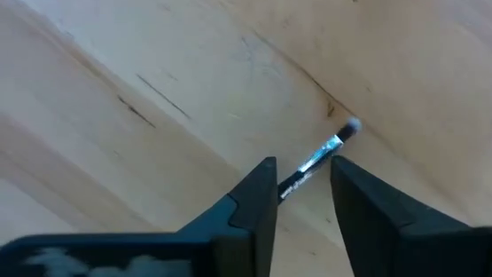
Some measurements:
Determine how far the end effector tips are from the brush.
0.9 centimeters
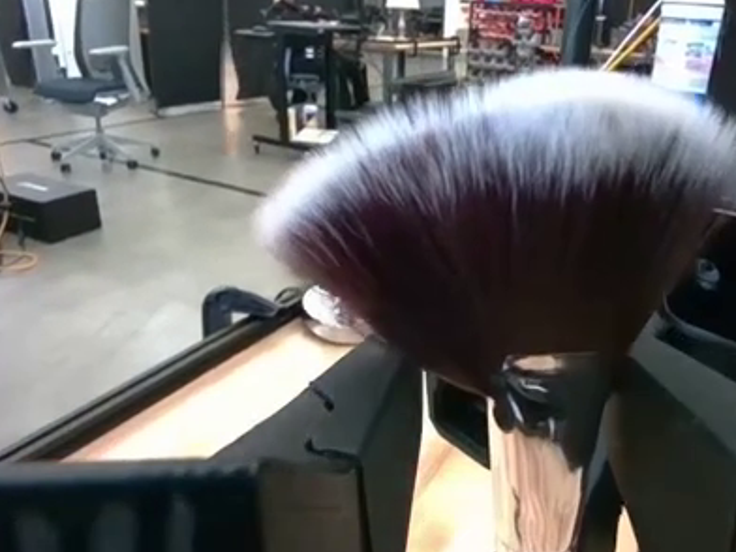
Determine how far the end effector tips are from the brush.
4.3 centimeters
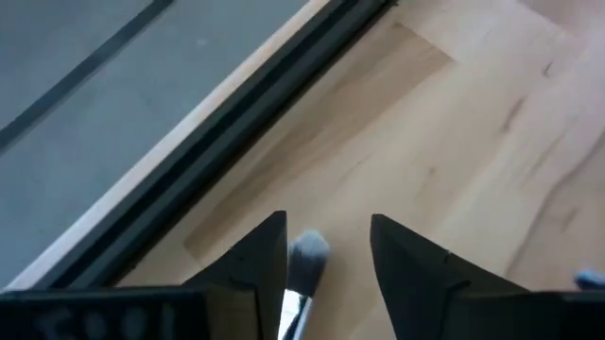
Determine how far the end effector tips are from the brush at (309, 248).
4.1 centimeters
